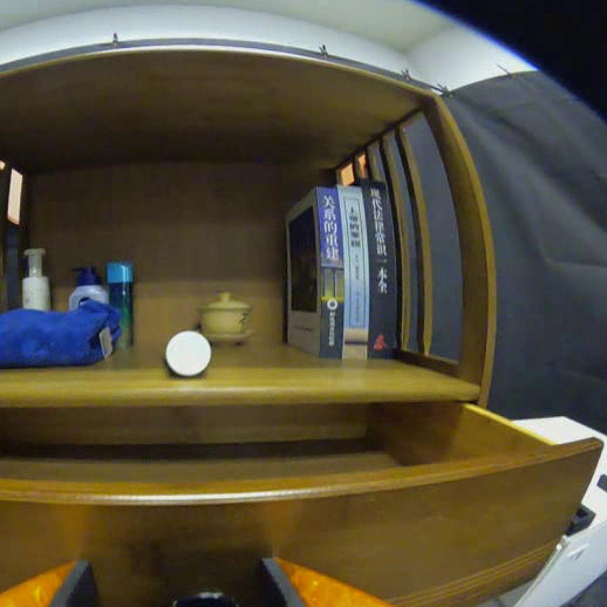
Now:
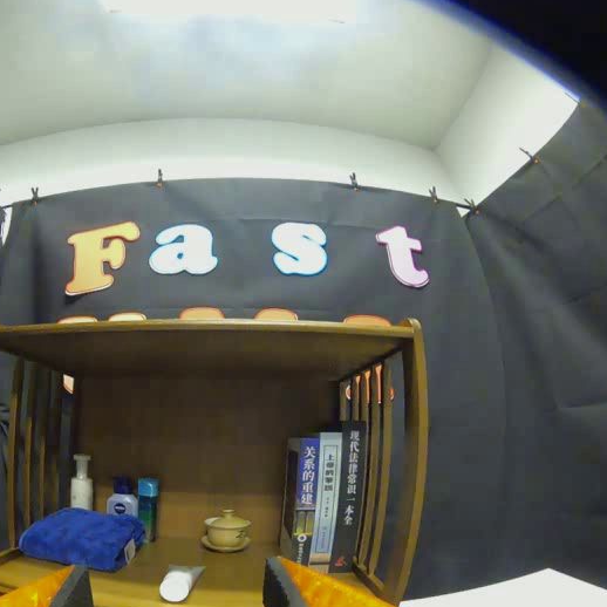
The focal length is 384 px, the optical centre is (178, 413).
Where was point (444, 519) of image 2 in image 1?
hidden
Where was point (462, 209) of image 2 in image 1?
[438, 88]
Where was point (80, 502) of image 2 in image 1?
[34, 302]
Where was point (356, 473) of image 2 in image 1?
[384, 233]
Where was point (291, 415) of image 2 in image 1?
[285, 198]
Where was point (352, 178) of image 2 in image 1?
[321, 48]
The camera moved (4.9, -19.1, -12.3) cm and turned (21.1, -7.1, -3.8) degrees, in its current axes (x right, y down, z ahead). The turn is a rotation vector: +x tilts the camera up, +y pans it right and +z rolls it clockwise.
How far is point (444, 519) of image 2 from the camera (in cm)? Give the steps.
In image 1: hidden, so can't triangulate
Estimated depth ≈ 130.9 cm
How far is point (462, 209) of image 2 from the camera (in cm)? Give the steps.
In image 1: (438, 88)
Lens distortion: too large to triangulate
Estimated depth ≈ 138.5 cm
